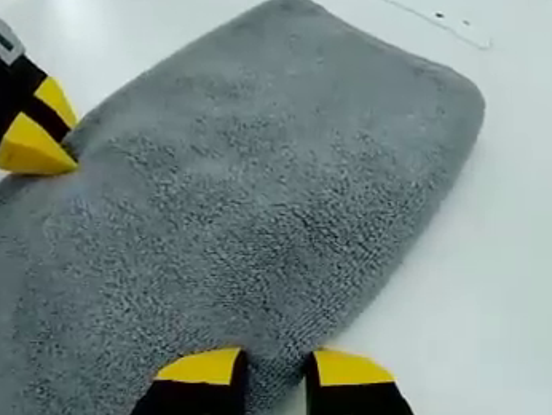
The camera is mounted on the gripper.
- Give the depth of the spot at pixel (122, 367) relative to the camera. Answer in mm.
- I'd say 111 millimetres.
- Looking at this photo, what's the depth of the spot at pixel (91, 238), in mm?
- Maybe 137 millimetres.
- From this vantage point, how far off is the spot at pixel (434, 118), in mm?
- I'd estimate 174 millimetres.
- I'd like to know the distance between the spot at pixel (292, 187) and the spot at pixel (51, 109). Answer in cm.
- Approximately 14.7 centimetres.
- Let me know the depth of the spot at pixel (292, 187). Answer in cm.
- I'd estimate 15.0 centimetres.
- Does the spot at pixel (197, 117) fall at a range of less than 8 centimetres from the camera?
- nope
